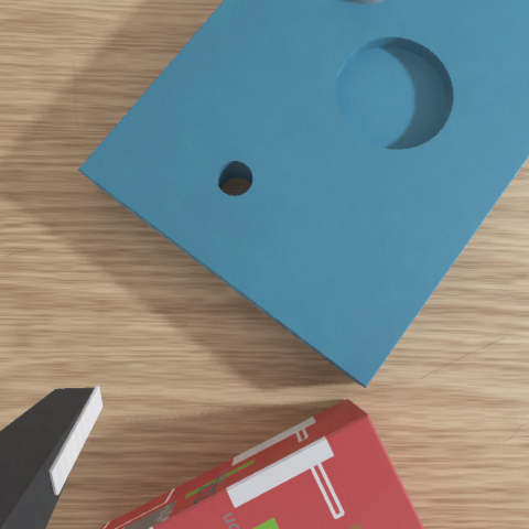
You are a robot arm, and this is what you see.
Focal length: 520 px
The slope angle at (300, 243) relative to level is 0 degrees.
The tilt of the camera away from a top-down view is 8 degrees.
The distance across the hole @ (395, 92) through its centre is 4.5 cm.
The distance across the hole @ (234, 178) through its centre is 1.3 cm.
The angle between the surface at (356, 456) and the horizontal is 0 degrees.
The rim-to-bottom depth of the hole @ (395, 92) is 0.7 cm.
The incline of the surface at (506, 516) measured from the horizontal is 0 degrees.
